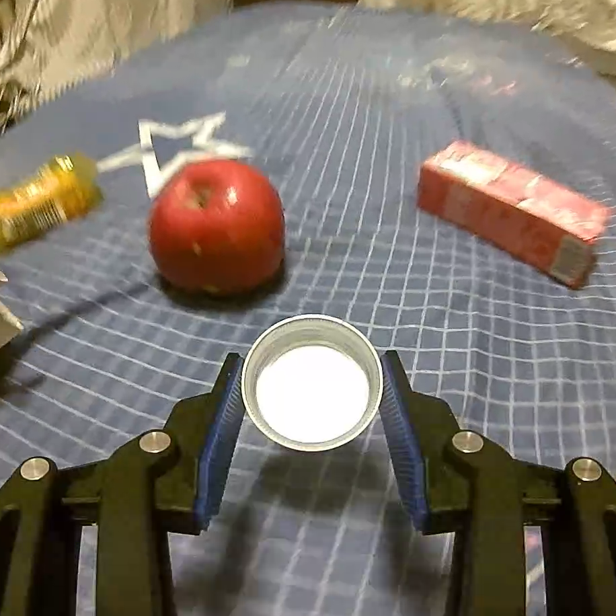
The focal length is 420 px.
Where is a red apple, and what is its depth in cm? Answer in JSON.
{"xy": [215, 226], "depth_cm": 16.6}
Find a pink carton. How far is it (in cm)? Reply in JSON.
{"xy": [514, 210], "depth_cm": 20.2}
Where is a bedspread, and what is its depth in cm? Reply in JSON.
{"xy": [581, 405], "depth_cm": 14.0}
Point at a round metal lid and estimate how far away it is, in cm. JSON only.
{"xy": [312, 385], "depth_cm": 10.4}
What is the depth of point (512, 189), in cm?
20.9
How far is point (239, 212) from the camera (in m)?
0.17
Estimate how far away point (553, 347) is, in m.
0.16
